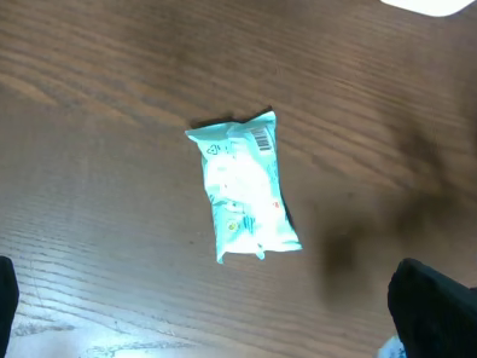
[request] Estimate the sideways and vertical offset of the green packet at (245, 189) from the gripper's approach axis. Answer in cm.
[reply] You'd move 3.8 cm to the right and 11.1 cm down.
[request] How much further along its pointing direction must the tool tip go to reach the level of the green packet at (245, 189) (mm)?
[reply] It's 211 mm.
